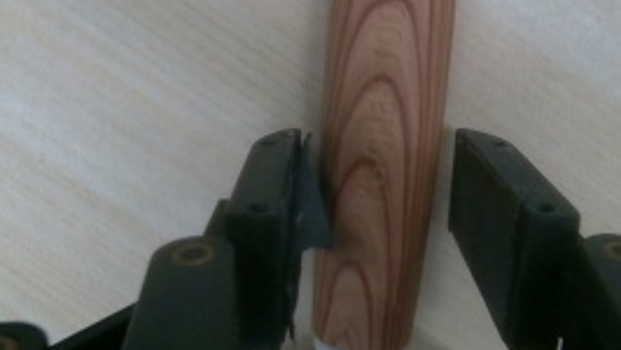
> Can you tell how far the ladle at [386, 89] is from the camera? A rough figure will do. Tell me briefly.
9 centimeters.
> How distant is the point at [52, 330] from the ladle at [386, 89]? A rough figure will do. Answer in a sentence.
They're about 11 centimeters apart.
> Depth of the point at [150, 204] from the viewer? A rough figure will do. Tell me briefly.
Depth: 13 centimeters.
